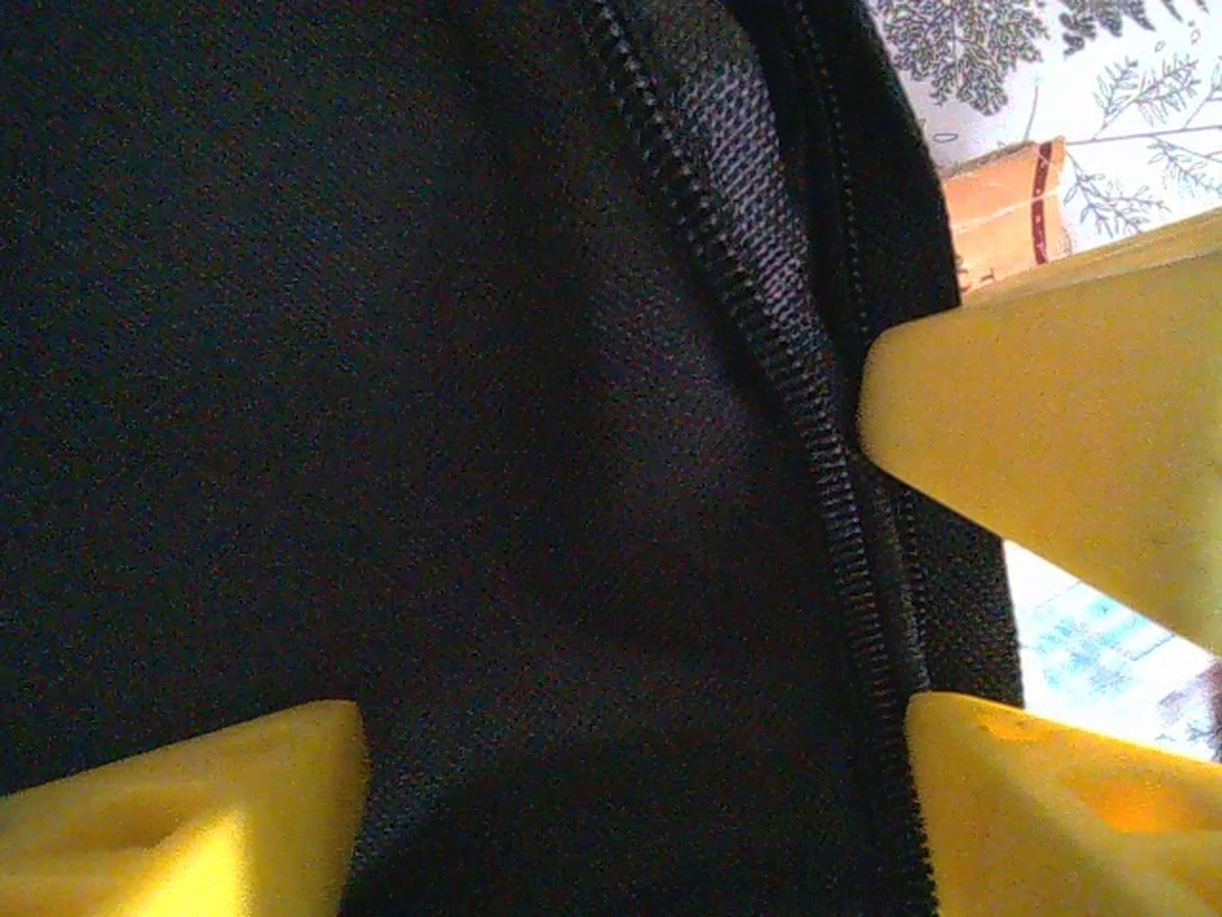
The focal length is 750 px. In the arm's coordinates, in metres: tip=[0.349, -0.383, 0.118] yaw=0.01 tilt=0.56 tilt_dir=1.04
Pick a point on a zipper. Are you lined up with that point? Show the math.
Zipper: pixel (787, 342)
Going straight down, the gripper lands at: (510, 604)
Gap right in the picture ~ 0.014 m
Gap up in the picture ~ 0.048 m
Picture right, in the arm's axes = (cos(yaw), sin(yaw)) = (cos(0.01), sin(0.01)) = (1.000, 0.010)
Picture up, in the arm's axes = (-sin(yaw), cos(yaw)) = (-0.010, 1.000)
Move = gap right * picture right + gap up * picture up = 0.014 * (1.000, 0.010) + 0.048 * (-0.010, 1.000) = (0.014, 0.048) m
Goal = tip + move = (0.349, -0.383) + (0.014, 0.048) = (0.363, -0.335) m
Distance to move = sqrt(0.014**2 + 0.048**2) = 0.050 m
Lined up (within 0.02 m)? 0.050 >= 0.02, so no
